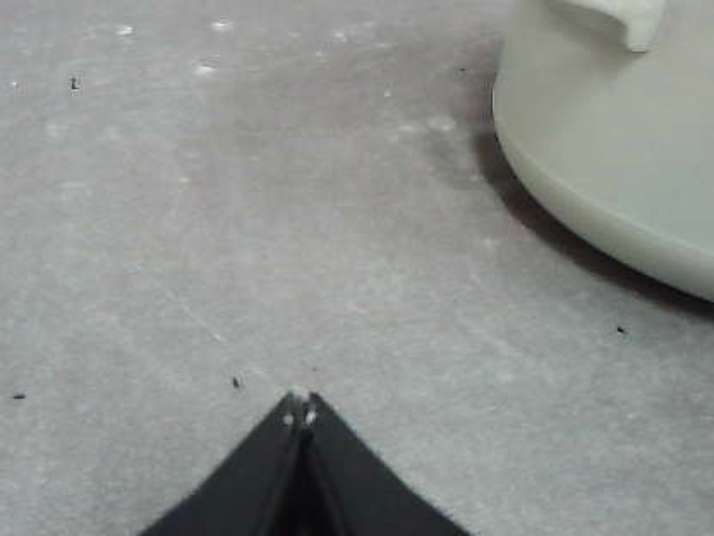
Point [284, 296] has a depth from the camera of 12.1 inches.
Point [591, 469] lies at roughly 9.9 inches from the camera.
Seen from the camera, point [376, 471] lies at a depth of 4.0 inches.
